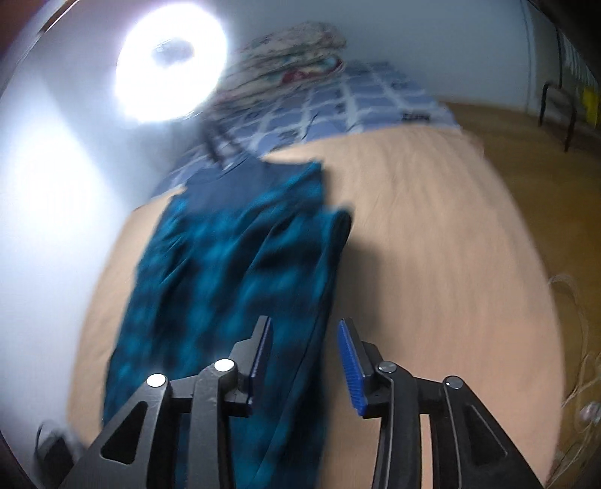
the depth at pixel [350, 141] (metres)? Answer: 0.421 m
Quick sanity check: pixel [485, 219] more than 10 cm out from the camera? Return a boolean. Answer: True
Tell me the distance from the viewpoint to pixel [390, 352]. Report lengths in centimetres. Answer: 19.7 cm
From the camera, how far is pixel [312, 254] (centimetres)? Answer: 26.6 cm
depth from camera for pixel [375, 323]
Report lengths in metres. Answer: 0.219 m
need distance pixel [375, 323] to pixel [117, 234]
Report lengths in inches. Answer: 31.9 in
